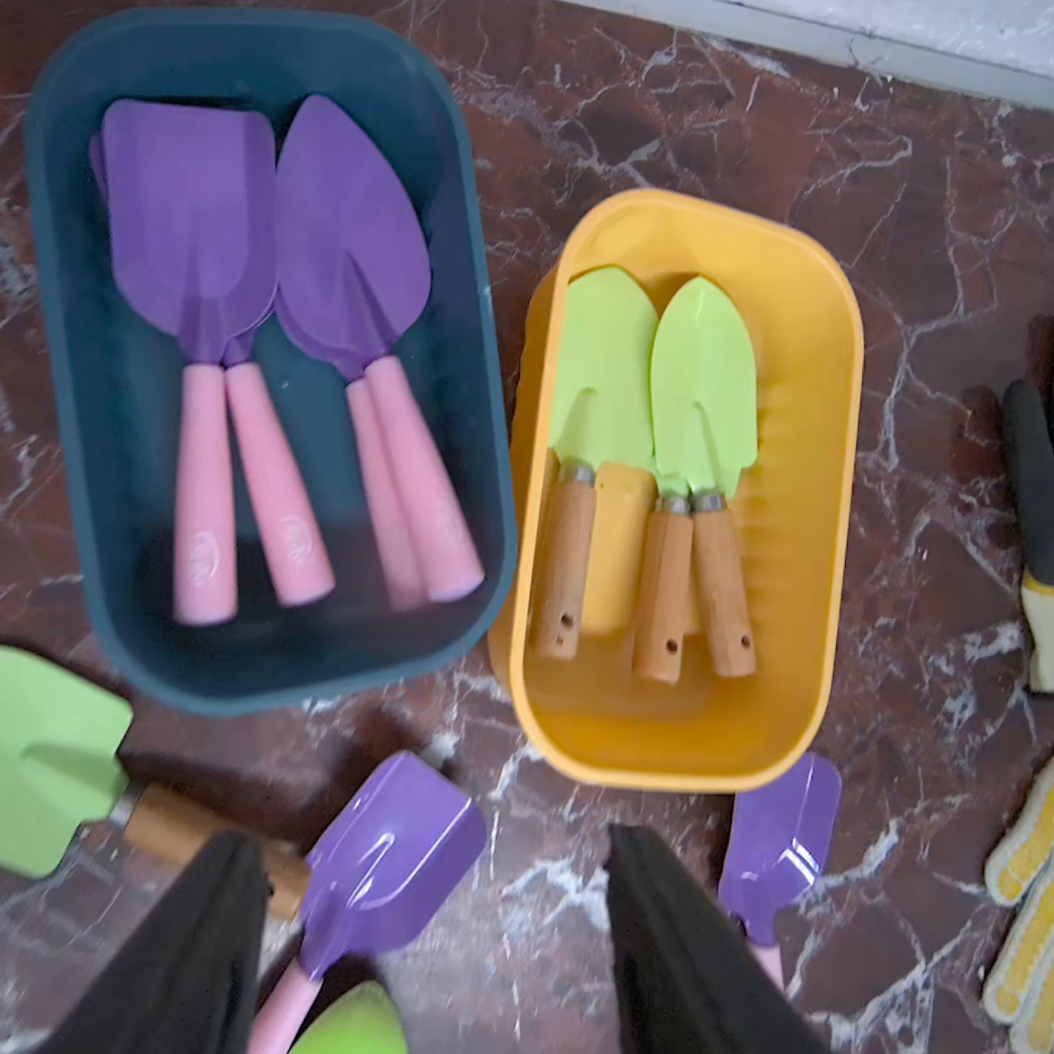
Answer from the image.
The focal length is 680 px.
From the viewpoint of this photo, the yellow box is 33.9 centimetres away.
The estimate for the length of the yellow box is 24.7 centimetres.
A straight line from the yellow box at (x=715, y=737) to the pointed purple shovel at (x=351, y=252) would be 28.2 centimetres long.
